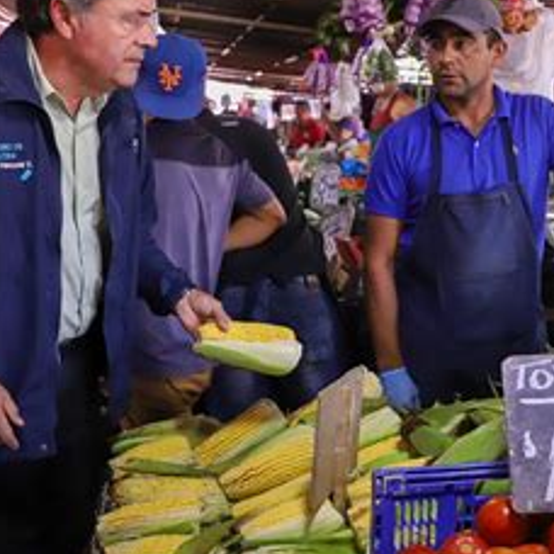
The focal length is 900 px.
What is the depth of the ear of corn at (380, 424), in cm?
234.2
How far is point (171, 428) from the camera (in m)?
2.64
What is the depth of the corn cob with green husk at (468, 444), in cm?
187.9
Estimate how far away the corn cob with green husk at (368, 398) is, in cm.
256.4
